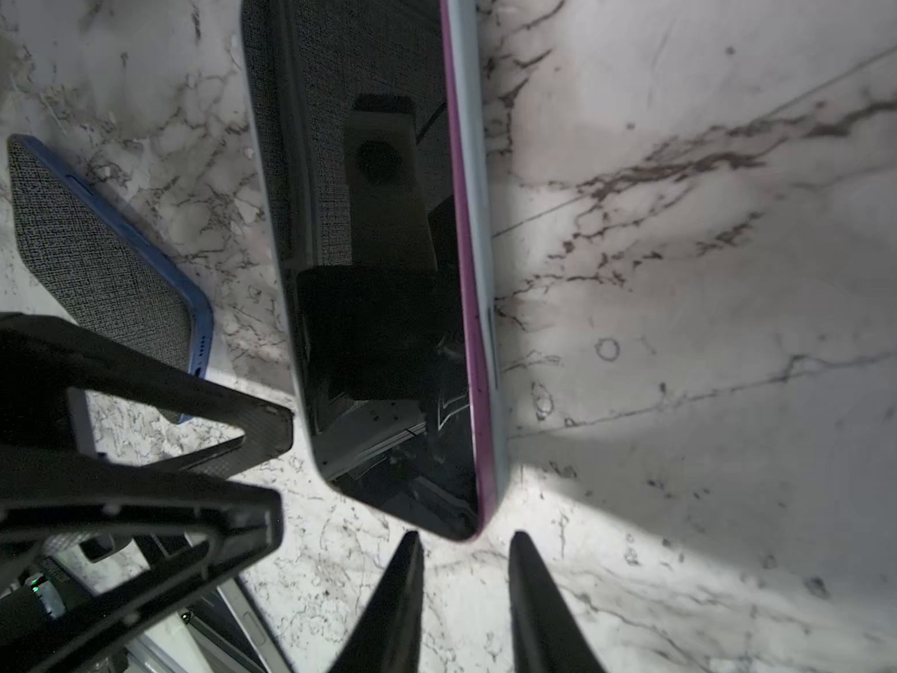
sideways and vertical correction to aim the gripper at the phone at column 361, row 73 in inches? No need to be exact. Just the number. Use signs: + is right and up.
-1, +4
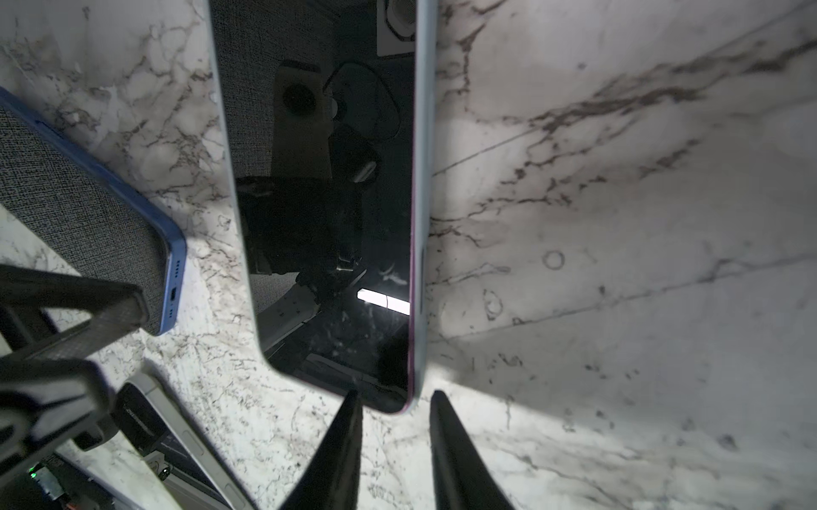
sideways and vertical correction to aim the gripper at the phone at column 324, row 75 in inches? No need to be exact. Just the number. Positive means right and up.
-1, +4
